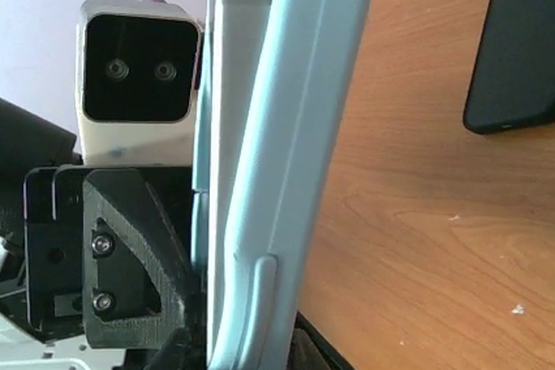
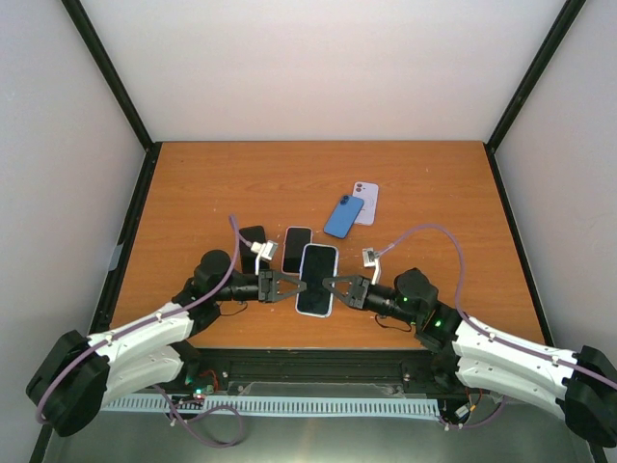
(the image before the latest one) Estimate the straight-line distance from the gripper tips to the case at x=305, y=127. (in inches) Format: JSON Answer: {"value_in": 2.0}
